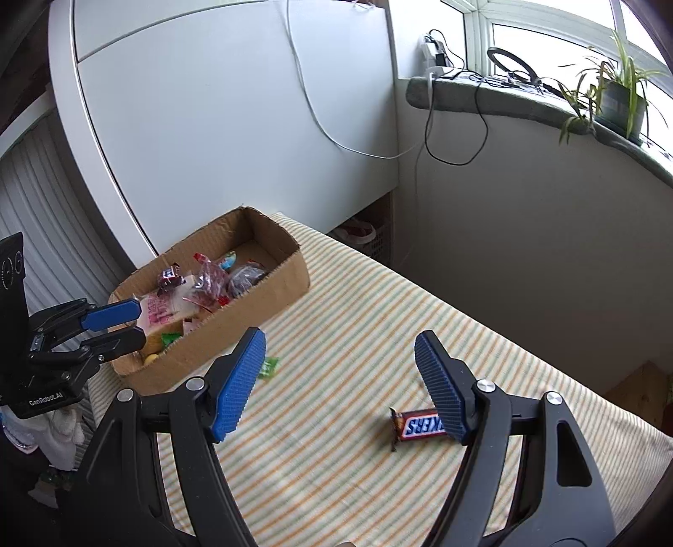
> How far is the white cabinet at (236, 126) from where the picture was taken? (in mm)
It's roughly 344 millimeters from the lens.
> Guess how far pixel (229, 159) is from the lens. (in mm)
Its depth is about 365 millimeters.
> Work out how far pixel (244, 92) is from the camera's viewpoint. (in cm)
It's 32.1 centimeters away.
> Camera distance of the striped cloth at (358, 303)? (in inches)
Around 11.3 inches.
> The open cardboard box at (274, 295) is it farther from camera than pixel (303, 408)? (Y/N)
Y
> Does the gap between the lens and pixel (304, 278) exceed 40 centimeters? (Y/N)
N
